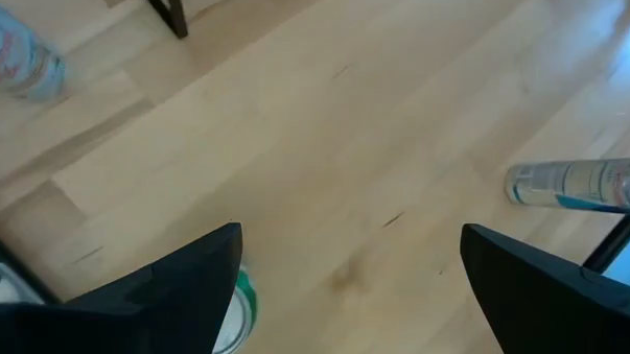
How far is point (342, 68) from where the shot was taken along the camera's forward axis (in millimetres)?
366

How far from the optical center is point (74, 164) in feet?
0.986

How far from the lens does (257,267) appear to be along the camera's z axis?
0.341 meters

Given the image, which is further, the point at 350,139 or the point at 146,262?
the point at 350,139

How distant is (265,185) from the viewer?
0.344 metres

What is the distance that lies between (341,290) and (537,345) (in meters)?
0.304

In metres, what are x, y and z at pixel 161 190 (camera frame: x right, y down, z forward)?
(-0.145, 0.013, 0.319)

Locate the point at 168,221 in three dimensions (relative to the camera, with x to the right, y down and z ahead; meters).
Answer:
(-0.139, 0.043, 0.321)

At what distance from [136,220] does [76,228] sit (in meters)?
0.049

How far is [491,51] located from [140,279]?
0.467 metres

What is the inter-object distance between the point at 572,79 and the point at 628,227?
0.226m

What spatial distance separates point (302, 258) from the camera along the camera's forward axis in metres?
0.353

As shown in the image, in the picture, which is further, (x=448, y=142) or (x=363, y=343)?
(x=448, y=142)

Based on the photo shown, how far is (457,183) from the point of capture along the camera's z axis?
0.402 m

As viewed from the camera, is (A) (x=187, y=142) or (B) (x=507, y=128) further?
(B) (x=507, y=128)

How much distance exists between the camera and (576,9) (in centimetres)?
45.3

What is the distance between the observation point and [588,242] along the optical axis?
0.457 m

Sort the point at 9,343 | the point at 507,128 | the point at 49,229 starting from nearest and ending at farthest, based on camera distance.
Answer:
the point at 9,343 < the point at 49,229 < the point at 507,128

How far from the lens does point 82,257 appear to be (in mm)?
301

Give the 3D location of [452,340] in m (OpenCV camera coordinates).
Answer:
(0.166, 0.197, 0.401)

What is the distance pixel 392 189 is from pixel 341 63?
150mm

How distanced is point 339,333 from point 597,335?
13.23 inches

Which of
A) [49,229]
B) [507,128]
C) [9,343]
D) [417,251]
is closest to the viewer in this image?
[9,343]
